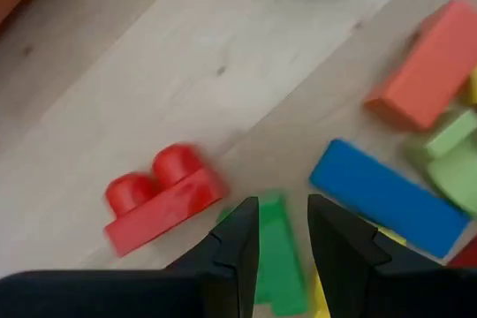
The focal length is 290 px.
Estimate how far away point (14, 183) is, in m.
0.174
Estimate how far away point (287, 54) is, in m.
0.170
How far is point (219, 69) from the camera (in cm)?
17.0
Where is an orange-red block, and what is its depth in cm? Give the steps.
Position in the image: (459, 34)
Opposite edges: (411, 50), (460, 87)
Span in the image = √((460 - 411)² + (87 - 50)²) = 61 px
Actual span ≈ 3.1 cm
Distance from the camera = focal length · actual span / span in the image = 290 · 3.1 / 61 = 14.7 cm
